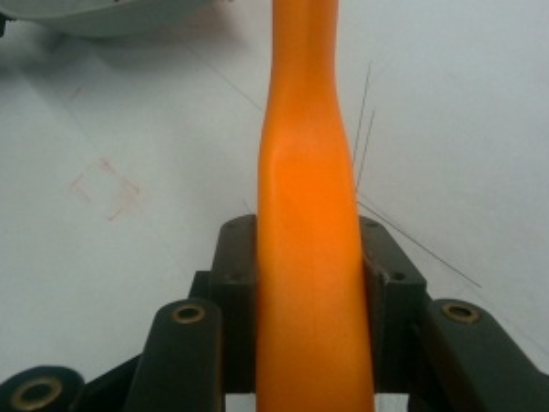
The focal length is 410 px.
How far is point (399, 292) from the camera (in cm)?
7.5
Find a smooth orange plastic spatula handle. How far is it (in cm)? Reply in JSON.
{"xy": [314, 386], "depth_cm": 7.3}
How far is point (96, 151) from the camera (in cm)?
25.7
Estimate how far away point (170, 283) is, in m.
0.20
